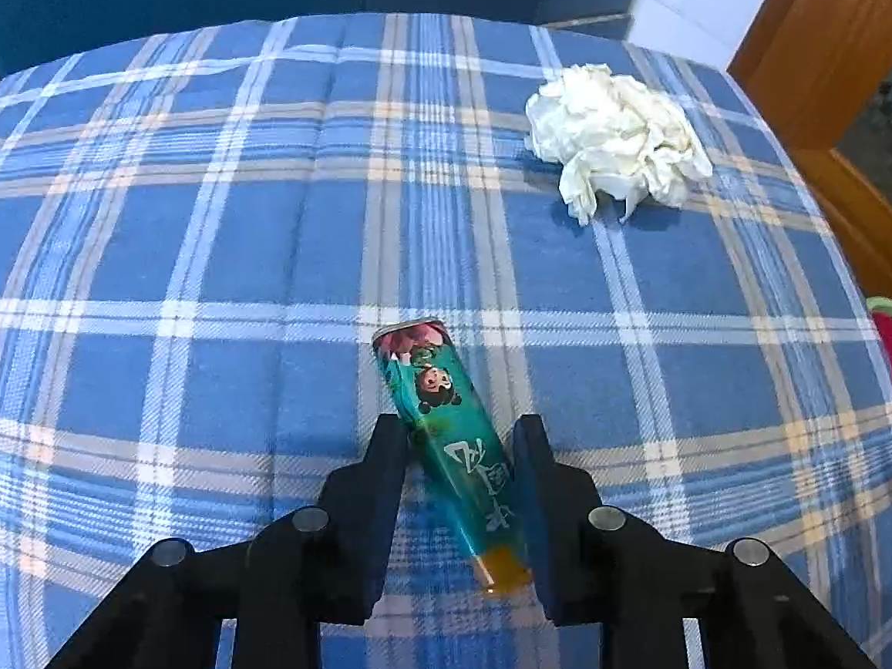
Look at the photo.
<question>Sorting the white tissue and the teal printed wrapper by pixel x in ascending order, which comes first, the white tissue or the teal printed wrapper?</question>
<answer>The teal printed wrapper.</answer>
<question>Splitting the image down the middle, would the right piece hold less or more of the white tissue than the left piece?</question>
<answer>More.</answer>
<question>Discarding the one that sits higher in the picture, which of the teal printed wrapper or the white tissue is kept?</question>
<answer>The teal printed wrapper.</answer>
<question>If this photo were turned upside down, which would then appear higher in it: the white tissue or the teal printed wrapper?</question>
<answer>The teal printed wrapper.</answer>
